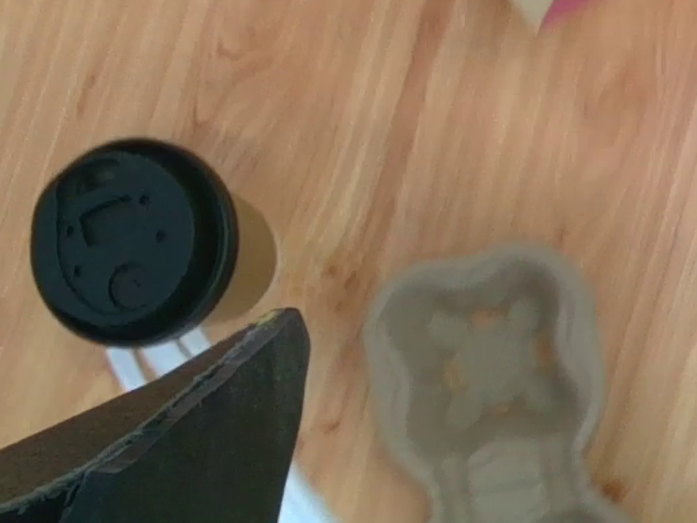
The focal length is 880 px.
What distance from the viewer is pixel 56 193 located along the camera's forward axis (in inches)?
15.52

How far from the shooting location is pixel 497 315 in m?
0.431

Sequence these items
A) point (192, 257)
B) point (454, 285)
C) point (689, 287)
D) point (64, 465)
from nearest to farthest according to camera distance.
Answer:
point (64, 465)
point (192, 257)
point (689, 287)
point (454, 285)

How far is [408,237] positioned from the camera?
452 mm

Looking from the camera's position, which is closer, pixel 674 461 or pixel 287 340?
pixel 287 340

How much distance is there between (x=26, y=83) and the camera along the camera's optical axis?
0.530 meters

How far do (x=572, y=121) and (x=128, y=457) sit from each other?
37.2cm

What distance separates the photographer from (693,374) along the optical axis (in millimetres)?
401

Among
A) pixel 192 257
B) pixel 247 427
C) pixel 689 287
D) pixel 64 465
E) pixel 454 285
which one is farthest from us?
pixel 454 285

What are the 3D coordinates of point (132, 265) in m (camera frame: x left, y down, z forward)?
(0.085, 0.001, 0.384)

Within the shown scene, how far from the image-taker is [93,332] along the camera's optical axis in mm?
390

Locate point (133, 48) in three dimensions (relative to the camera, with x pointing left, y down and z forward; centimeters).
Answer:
(11.4, -11.7, 51.1)

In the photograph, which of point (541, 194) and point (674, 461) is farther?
point (541, 194)

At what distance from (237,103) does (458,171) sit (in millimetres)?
127

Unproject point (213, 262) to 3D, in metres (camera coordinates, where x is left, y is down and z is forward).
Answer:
(0.052, 0.000, 0.378)

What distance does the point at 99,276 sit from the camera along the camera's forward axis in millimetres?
386

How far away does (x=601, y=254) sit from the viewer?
1.377 ft

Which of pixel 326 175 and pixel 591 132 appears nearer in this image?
pixel 591 132

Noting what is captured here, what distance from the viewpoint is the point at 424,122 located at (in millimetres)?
454

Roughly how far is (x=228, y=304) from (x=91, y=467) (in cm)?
32.0

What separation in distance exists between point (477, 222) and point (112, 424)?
0.352 meters

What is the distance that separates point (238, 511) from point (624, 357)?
12.82 inches
